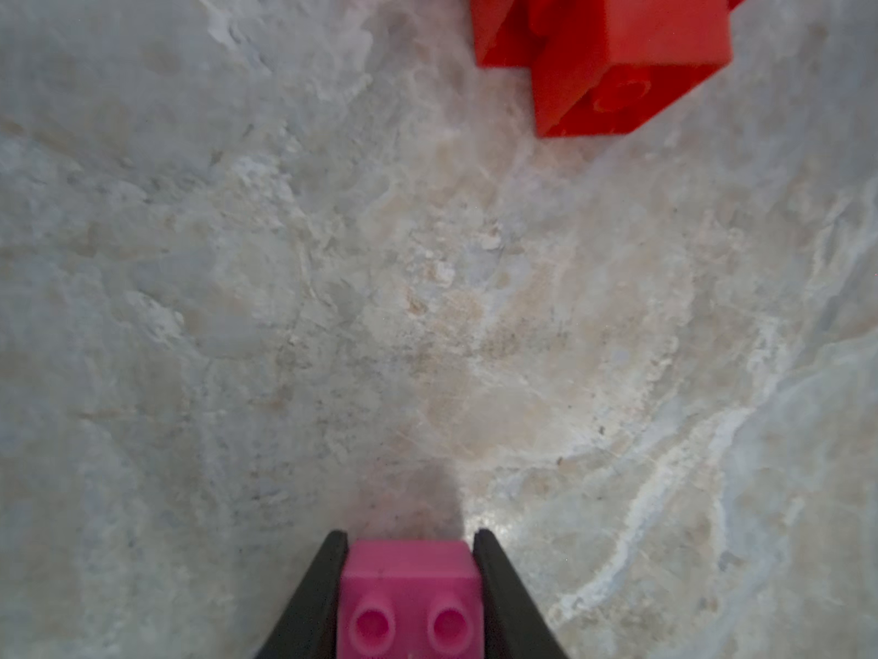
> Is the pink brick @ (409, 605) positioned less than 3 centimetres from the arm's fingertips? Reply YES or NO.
YES
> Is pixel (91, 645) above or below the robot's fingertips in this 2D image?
below
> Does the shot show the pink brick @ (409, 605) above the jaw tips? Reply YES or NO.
NO
